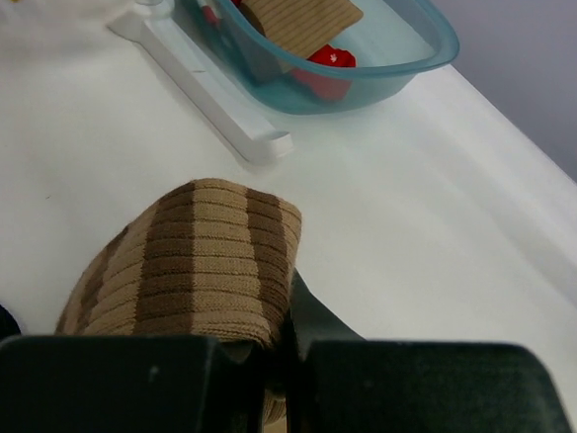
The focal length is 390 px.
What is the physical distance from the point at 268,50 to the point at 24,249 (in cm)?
19.5

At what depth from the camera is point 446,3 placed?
2.193 ft

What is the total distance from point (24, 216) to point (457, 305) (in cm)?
30.9

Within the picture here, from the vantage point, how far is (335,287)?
0.889 ft

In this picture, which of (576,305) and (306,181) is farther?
(576,305)

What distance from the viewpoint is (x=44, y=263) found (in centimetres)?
19.8

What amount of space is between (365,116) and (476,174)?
0.493 ft

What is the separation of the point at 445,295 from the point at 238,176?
7.49 inches

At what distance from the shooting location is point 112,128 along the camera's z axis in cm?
26.4

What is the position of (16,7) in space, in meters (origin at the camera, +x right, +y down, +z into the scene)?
(-0.203, -0.156, 0.288)

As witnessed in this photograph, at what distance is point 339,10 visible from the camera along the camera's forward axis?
38.2 centimetres

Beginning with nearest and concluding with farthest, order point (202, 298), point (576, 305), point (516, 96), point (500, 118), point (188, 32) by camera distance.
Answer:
point (202, 298) → point (188, 32) → point (576, 305) → point (500, 118) → point (516, 96)

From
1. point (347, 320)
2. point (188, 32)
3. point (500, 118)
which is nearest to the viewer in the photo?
point (347, 320)

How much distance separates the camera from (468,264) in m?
0.35

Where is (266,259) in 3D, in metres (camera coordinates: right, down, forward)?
(-0.006, 0.011, 0.098)

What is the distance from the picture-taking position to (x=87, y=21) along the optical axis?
1.023 ft

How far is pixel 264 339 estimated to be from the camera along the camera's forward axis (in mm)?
80

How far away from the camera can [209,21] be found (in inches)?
12.76

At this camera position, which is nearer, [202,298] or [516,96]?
[202,298]

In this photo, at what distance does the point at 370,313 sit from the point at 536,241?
264 mm

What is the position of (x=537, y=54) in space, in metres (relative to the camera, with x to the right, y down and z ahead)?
(0.391, -0.253, 0.613)

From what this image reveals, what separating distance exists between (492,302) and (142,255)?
1.071ft

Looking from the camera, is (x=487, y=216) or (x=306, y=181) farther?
(x=487, y=216)
